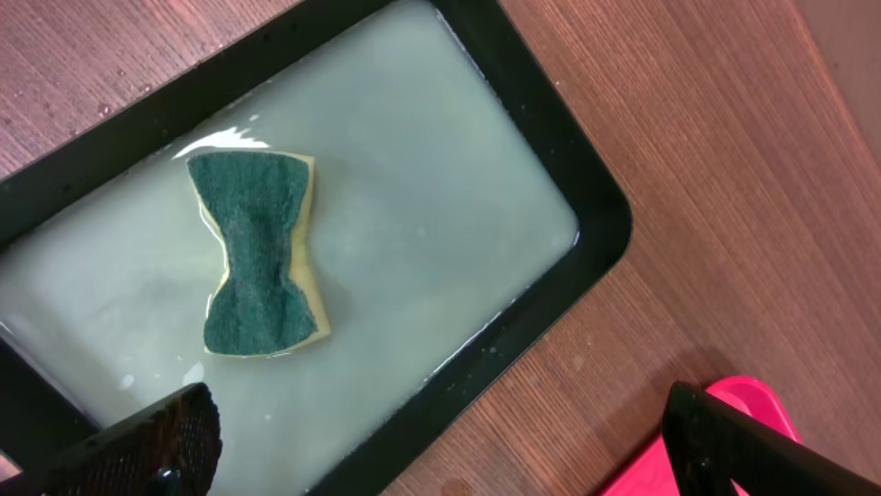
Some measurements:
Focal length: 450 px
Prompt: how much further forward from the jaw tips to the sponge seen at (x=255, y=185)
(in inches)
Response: About 4.4 inches, forward only.

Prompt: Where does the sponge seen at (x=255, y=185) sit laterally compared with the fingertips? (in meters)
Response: From here, 0.078 meters left.

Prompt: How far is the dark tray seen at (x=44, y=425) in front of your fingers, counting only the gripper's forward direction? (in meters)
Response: Close to 0.056 meters.

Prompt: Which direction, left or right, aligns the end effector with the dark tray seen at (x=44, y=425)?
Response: Left, as far as I can tell.

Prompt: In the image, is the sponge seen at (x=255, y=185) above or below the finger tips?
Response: The sponge seen at (x=255, y=185) appears above the finger tips in the image.

